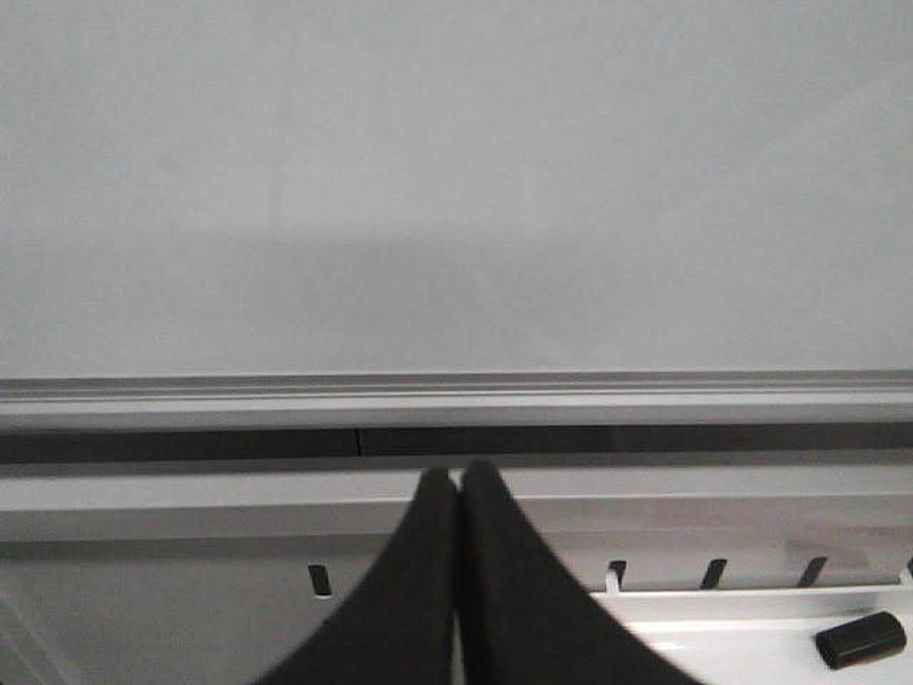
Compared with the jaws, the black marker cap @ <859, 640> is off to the right.
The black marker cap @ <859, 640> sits 277 millimeters from the camera.
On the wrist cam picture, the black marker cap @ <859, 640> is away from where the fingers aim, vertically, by 141 millimeters down.
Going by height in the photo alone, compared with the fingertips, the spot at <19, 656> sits lower.
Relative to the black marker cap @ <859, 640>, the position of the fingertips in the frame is higher.
